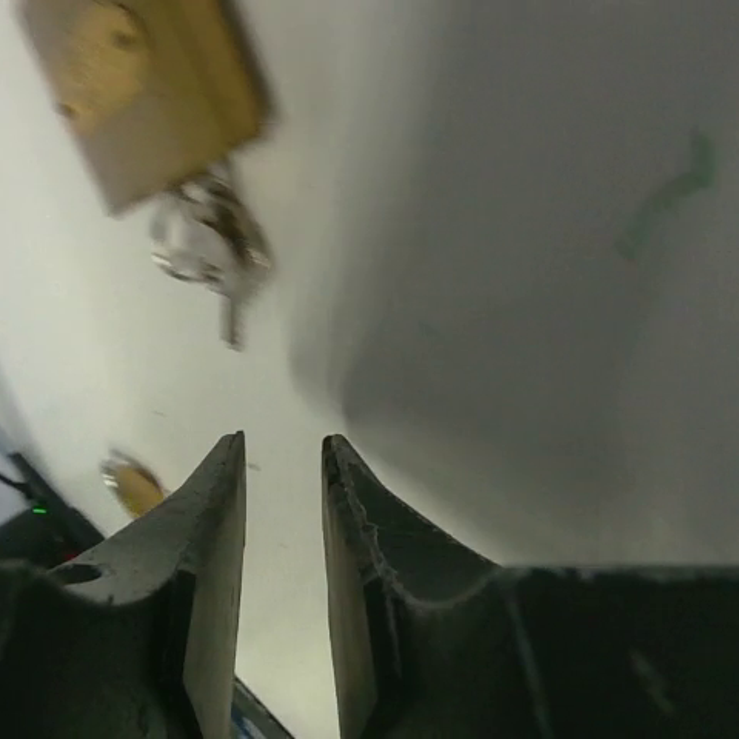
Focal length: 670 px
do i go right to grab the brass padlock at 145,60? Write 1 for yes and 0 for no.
0

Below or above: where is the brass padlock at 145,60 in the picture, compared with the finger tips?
above

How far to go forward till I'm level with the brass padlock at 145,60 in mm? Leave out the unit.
37

